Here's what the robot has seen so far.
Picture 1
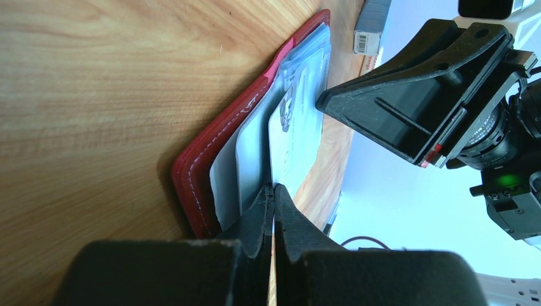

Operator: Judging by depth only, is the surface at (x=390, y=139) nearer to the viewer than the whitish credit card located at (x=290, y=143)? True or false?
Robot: False.
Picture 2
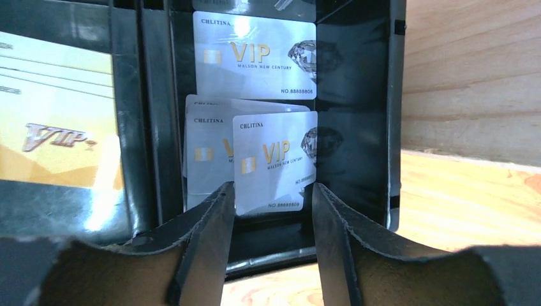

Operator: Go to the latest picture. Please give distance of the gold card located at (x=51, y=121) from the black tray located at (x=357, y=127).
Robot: Approx. 17.3cm.
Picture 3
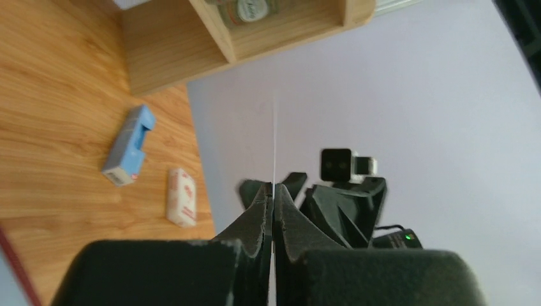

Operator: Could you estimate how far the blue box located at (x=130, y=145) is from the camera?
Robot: Approx. 42.5cm.
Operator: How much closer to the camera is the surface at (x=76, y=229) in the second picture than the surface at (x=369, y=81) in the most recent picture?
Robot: 63.6cm.
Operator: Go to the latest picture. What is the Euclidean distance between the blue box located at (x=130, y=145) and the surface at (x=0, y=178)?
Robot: Approx. 17.1cm.
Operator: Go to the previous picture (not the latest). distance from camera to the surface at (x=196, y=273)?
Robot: Approx. 7.5cm.
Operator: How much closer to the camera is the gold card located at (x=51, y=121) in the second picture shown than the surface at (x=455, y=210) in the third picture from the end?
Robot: 55.2cm.
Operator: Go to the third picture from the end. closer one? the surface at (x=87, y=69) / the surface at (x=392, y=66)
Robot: The surface at (x=87, y=69).
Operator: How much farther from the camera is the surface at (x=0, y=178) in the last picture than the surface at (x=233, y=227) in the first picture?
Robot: 17.7cm.
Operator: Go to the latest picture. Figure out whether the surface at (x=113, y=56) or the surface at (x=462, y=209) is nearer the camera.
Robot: The surface at (x=113, y=56).
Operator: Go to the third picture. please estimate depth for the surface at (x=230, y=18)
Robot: Approx. 47.7cm.
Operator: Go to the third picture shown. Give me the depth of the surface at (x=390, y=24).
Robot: Approx. 82.1cm.
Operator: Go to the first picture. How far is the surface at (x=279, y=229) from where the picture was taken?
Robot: Approx. 8.6cm.
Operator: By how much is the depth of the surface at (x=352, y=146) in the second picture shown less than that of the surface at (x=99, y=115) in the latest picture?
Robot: 25.3cm.
